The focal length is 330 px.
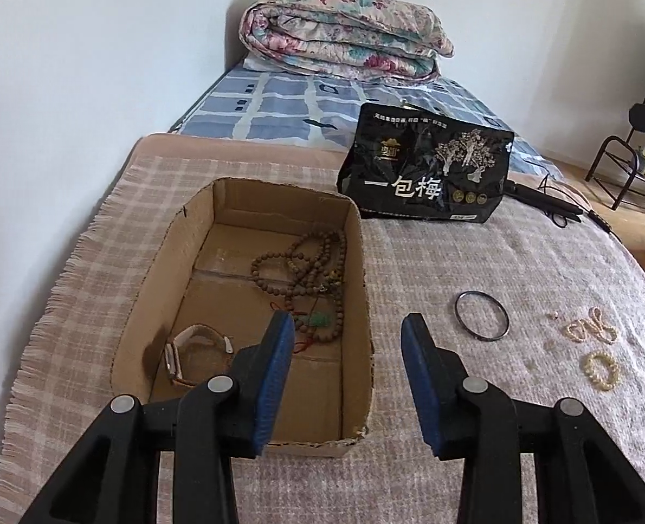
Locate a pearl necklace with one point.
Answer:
(589,324)

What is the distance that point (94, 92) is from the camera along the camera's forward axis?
12.47 inches

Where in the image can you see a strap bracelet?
(192, 344)

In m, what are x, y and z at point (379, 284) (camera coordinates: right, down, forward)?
(0.062, 0.024, 0.358)

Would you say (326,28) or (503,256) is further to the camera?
(326,28)

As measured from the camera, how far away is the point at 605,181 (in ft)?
5.278

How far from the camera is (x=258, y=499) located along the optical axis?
19.3cm

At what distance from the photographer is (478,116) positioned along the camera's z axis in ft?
3.284

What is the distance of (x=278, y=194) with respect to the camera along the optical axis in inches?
14.19

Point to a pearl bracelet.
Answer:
(601, 369)

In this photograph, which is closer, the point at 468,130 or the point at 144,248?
the point at 144,248

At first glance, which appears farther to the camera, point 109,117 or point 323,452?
point 109,117

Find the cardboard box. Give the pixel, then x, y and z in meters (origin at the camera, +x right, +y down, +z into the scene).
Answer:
(356,275), at (0.030, 0.012, 0.296)

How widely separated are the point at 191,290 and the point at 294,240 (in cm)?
13.2

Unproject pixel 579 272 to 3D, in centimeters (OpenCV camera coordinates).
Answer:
(40.5, 2.5, 41.5)

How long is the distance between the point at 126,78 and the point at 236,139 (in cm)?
24.8

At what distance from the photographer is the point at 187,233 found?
12.48 inches

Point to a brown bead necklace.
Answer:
[311, 263]

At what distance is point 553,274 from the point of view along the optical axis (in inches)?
15.93

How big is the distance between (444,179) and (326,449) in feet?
1.214

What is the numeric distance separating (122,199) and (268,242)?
0.734 ft

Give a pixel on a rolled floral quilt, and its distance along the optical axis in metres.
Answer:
[343,36], 0.922 metres

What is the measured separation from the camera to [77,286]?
285mm
